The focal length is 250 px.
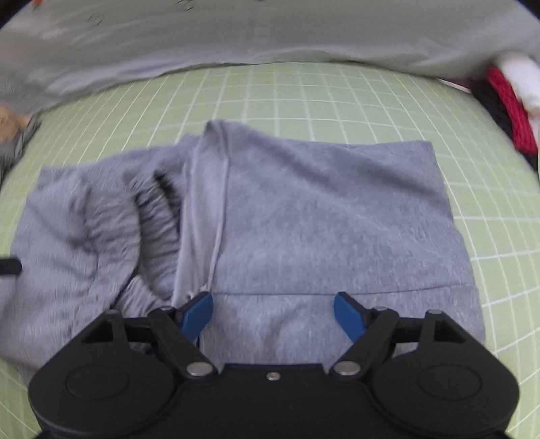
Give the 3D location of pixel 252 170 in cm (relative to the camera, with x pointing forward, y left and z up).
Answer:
(19.3, 1.8, 5.1)

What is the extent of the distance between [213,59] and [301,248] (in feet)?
1.246

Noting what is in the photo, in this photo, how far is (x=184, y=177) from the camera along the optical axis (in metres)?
0.184

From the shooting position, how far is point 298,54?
35.4cm

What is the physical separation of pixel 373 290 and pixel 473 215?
148 millimetres

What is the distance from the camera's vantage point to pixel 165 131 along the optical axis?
0.226m

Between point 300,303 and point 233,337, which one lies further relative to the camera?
point 300,303

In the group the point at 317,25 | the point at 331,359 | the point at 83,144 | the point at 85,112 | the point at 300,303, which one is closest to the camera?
the point at 331,359

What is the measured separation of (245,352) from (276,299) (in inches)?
1.45

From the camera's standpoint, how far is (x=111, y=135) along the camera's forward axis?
0.230 metres

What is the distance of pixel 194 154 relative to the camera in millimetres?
194

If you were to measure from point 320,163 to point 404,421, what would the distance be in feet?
0.621

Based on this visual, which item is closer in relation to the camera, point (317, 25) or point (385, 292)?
point (385, 292)

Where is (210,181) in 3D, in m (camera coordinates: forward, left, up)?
(0.184, 0.050, 0.042)

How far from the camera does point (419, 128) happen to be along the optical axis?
0.255 metres

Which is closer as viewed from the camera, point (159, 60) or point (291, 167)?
point (291, 167)

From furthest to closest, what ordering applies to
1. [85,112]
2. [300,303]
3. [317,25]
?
[317,25] → [85,112] → [300,303]

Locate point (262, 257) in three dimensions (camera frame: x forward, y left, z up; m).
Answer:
(0.154, 0.009, -0.013)

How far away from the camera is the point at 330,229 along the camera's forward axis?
16.5 cm

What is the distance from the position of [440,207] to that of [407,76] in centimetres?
33.0

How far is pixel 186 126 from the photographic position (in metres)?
0.230

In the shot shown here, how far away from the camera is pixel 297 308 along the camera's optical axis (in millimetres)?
138

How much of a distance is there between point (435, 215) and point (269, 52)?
0.381 meters
